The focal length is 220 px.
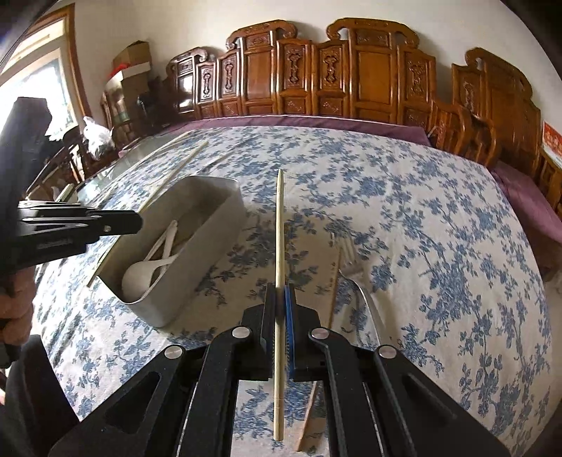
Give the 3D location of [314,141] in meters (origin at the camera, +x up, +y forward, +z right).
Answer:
(0.238, 0.494, 0.087)

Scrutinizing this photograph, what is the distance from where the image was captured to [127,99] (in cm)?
123.5

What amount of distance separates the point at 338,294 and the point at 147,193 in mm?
443

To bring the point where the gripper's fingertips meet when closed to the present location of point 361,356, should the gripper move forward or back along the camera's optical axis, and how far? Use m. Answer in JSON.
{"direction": "back", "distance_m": 0.060}

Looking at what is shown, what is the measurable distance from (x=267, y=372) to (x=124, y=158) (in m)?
0.995

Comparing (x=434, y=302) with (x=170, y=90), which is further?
(x=170, y=90)

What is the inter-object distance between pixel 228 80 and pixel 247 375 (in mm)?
1629

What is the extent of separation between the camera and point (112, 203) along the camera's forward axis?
424 millimetres

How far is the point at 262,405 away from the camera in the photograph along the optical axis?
0.138 meters

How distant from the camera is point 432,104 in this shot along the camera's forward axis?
2.437ft

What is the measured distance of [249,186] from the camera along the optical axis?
0.367m

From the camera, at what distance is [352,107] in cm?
98.1

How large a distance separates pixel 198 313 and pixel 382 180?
35.1 centimetres

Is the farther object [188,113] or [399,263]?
[188,113]

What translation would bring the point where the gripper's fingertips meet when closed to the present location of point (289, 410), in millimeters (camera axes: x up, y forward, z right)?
(-102, 4, 7)

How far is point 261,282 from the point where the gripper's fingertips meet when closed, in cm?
10.1

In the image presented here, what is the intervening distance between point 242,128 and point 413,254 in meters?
0.634

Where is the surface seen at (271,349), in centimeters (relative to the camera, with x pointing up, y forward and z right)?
(-4.2, 7.4, -0.3)

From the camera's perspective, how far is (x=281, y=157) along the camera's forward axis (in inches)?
17.24

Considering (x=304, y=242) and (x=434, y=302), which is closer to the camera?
(x=434, y=302)

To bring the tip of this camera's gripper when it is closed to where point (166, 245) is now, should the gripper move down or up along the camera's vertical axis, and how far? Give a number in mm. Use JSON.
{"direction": "up", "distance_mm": 26}

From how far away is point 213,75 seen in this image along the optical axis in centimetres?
119.9

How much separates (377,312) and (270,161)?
0.354 meters

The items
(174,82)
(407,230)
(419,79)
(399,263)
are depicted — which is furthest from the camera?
(174,82)

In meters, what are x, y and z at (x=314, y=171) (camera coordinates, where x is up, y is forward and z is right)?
(0.122, 0.382, 0.064)

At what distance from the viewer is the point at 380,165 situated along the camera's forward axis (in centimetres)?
38.3

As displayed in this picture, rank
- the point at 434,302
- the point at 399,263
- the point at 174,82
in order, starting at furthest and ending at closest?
the point at 174,82
the point at 399,263
the point at 434,302
